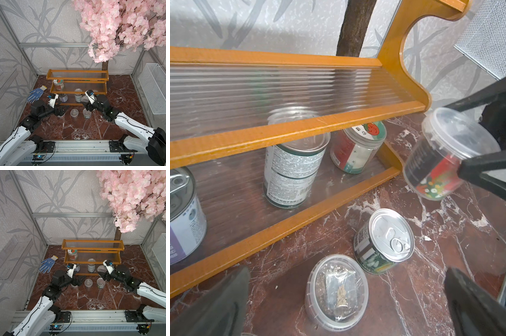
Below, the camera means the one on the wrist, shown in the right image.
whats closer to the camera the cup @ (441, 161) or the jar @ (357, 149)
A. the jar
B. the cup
B. the cup
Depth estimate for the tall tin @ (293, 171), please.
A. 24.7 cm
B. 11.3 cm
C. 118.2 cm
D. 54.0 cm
A. 24.7 cm
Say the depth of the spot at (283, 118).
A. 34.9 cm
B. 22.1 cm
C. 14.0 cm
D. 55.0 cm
B. 22.1 cm
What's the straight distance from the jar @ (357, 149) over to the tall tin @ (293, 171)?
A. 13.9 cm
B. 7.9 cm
A. 13.9 cm
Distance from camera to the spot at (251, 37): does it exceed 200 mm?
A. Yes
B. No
A. Yes
